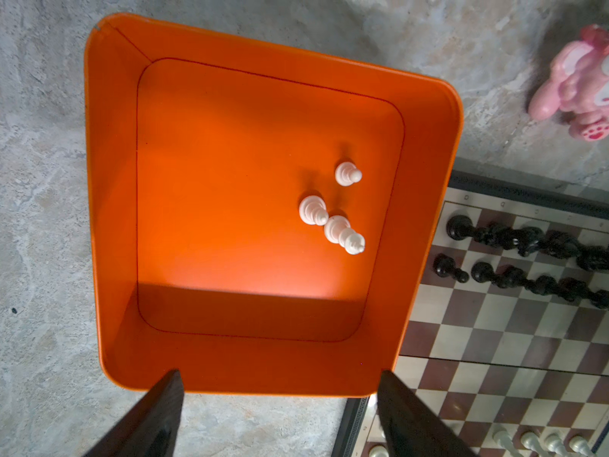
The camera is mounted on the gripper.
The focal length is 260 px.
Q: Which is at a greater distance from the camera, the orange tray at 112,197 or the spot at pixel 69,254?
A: The spot at pixel 69,254.
